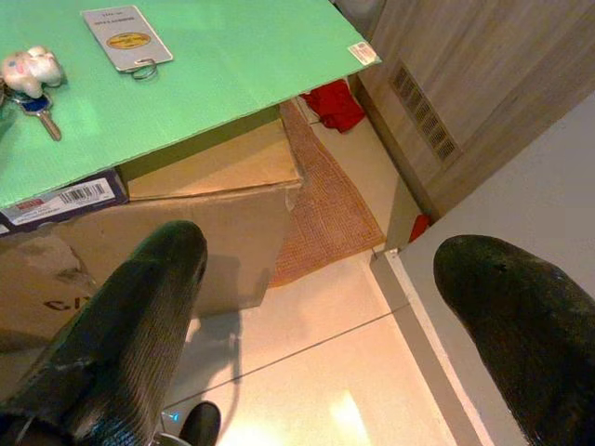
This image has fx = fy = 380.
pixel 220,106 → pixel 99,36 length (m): 0.12
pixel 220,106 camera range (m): 0.32
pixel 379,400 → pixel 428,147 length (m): 0.54
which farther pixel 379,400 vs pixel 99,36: pixel 379,400
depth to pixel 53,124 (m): 0.28
